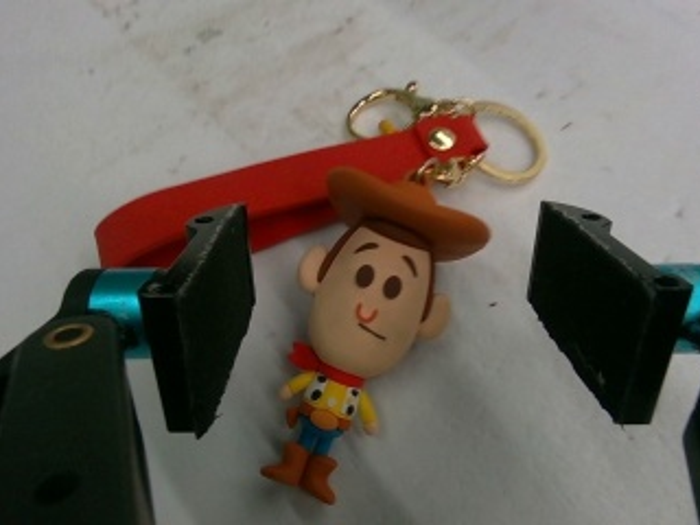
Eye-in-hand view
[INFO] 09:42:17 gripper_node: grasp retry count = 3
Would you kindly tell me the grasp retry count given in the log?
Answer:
The grasp retry count is 3.
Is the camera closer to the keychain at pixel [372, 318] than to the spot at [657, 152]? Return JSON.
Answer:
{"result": true}
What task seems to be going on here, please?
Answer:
The gripper seems to be getting ready to pick up the small cowboy figure.
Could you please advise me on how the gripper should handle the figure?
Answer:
Please close the jaws gently around its head, taking care not to squeeze too hard or snag the hat.
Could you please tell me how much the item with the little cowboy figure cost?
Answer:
Sorry, I can't tell its price.
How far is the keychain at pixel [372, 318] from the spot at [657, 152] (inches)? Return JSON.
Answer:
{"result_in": 4.4}
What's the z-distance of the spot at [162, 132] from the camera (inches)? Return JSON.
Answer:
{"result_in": 5.9}
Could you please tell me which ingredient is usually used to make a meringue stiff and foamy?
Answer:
Whipped egg whites.
